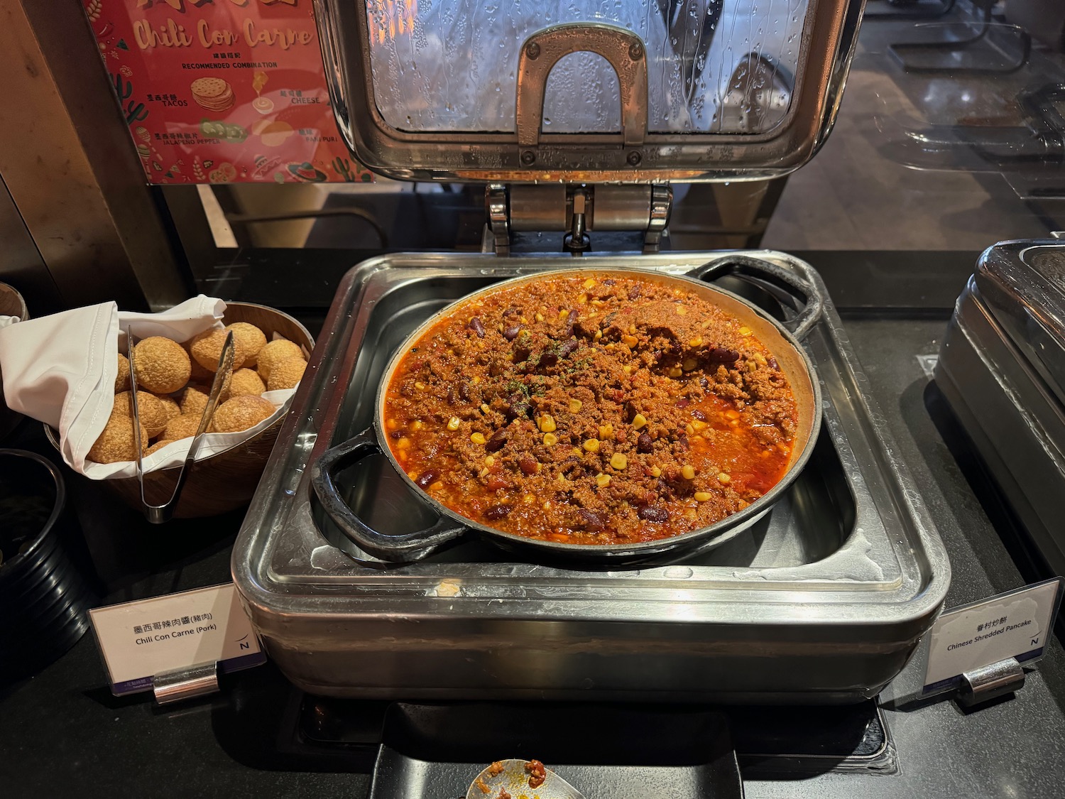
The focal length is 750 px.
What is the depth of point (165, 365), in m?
0.574
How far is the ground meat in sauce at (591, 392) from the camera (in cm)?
51.1
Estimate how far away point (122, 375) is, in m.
0.567
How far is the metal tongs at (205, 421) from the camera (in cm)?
51.6
